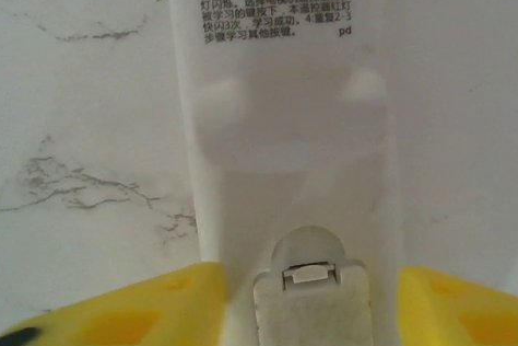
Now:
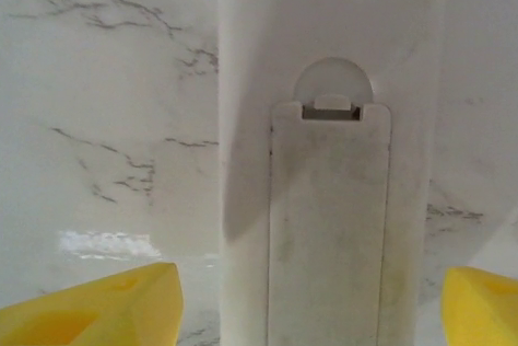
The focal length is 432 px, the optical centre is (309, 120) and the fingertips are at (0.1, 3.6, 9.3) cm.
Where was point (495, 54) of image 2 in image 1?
[451, 175]
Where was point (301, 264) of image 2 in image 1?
out of view
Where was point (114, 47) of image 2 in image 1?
[96, 225]
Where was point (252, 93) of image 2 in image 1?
[234, 271]
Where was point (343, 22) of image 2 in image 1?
[308, 193]
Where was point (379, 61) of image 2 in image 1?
[346, 222]
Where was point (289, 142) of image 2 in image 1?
[274, 317]
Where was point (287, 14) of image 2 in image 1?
[256, 194]
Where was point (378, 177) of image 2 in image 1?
[364, 335]
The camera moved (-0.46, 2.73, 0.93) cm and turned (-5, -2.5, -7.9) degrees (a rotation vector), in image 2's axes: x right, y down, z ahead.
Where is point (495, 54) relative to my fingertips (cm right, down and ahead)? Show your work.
Match in image 1: (451, 175)
Lens distortion: small
With the camera's turn undone = (451, 175) rotated by (5, 2.5, 7.9) degrees = (464, 158)
Parallax in y = 158 - 54 = 104 px
Pixels from centre = 158 - 120 = 38 px
Depth = (focal length · move down - pixels from centre · move ahead) / parallax = (432 · 2.73 - 38 · 0.93) / 104 = (1179.36 - 35.34) / 104 = 1144.02 / 104 = 11.0 cm
Right of the camera = (x - centre x) · depth / focal length = (495 - 309) · 11.0 / 432 = 4.7 cm
Down from the camera = (y - centre y) · depth / focal length = (54 - 120) · 11.0 / 432 = -1.7 cm
Offset = (right, down, depth) - fingertips = (4.7, -1.7, 11.0) - (0.1, 3.6, 9.3) = (4.6, -5.3, 1.7) cm
Would closing now pinch that exact spot? no
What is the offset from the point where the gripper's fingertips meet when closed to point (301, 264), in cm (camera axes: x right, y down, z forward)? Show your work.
Match in image 1: out of view, so can't triangulate
Depth ≈ 9.3 cm
Right of the camera = (x - centre x) · depth / focal length = (301 - 309) · 9.3 / 432 = -0.2 cm
Down from the camera = (y - centre y) · depth / focal length = (264 - 120) · 9.3 / 432 = 3.1 cm
Offset = (right, down, depth) - fingertips = (-0.2, 3.1, 9.3) - (0.1, 3.6, 9.3) = (-0.3, -0.5, 0.0) cm
Would closing now pinch that exact spot? yes
